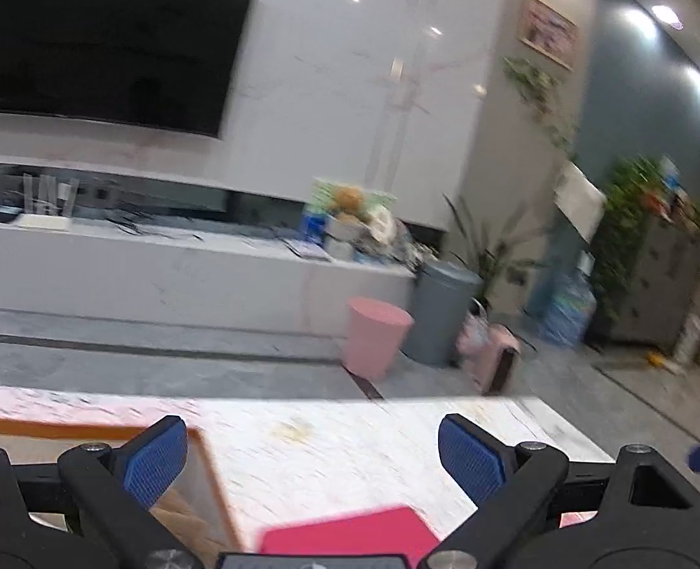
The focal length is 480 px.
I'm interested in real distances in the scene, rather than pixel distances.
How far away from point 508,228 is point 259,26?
1.52 meters

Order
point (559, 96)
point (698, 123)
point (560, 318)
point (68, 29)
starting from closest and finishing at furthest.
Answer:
point (68, 29), point (559, 96), point (560, 318), point (698, 123)

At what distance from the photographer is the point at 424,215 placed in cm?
219.6

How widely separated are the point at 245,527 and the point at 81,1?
1.67 m

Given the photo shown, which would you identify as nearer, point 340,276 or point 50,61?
point 50,61

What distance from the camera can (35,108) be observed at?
131.4 centimetres

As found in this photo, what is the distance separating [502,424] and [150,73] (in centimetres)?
150.6

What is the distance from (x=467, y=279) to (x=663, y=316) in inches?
84.91

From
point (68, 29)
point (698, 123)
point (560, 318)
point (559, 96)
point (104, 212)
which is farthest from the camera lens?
point (698, 123)

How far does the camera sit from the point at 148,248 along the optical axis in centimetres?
151.4

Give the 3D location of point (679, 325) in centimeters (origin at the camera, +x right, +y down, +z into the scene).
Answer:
(259.6, 27.4, 314.3)

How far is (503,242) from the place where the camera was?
2.21 meters

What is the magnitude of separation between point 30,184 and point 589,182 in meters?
2.81

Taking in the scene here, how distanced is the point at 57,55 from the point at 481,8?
5.929 feet

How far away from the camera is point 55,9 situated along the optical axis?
1.22 meters

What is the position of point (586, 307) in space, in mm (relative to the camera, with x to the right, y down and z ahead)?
(1357, 113, 2534)

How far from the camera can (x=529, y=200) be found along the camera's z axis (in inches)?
95.96

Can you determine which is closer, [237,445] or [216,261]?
[237,445]

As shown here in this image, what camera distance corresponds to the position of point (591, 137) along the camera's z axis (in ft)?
8.19

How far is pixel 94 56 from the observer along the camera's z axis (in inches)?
52.77

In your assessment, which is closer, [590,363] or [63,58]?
[63,58]

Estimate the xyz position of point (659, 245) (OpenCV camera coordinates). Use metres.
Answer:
(2.002, -0.278, 2.653)

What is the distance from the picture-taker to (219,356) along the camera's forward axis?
1524mm
